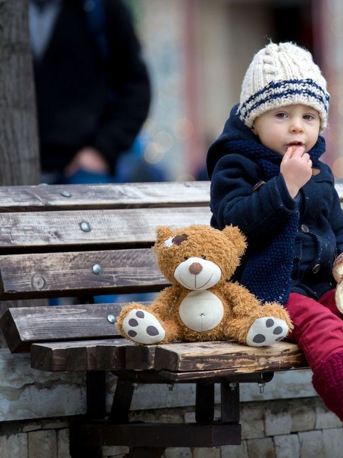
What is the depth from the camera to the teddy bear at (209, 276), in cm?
580.1
